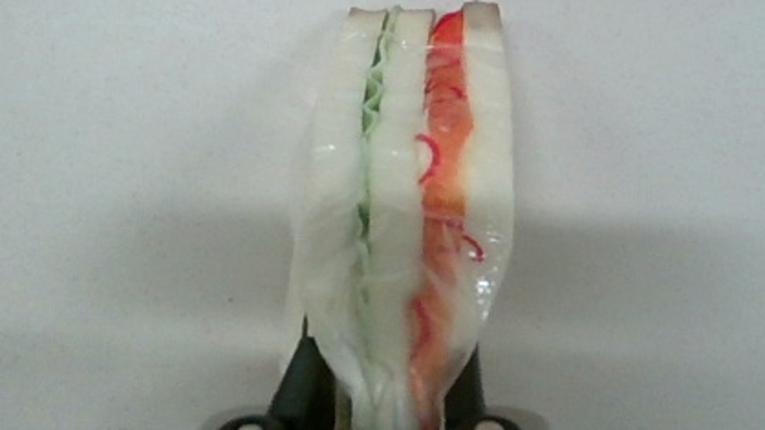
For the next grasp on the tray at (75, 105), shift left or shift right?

left

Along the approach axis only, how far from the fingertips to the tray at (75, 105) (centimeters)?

5.4 cm

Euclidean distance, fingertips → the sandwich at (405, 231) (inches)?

1.6 in

